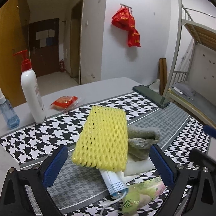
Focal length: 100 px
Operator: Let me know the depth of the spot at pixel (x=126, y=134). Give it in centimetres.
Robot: 15.2 centimetres.
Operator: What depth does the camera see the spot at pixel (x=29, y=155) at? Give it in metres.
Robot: 0.159 metres.
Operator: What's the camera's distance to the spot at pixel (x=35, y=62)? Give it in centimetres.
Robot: 257.5 centimetres.
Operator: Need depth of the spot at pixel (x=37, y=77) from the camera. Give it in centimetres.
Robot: 286.9 centimetres.
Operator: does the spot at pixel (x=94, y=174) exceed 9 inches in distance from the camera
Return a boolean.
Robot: False
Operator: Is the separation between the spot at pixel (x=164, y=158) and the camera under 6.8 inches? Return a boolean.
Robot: True
